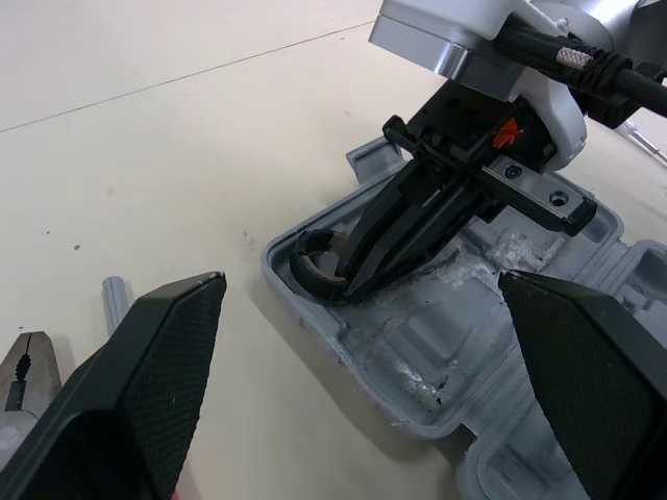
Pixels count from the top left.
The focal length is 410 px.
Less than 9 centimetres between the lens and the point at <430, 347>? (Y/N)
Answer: N
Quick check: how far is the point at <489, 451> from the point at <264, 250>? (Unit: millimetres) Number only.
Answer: 130
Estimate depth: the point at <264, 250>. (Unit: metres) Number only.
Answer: 0.201
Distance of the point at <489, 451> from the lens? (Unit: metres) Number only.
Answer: 0.156
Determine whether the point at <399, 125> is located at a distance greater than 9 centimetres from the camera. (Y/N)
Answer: Y
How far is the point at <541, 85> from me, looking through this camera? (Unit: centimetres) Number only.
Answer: 14.0
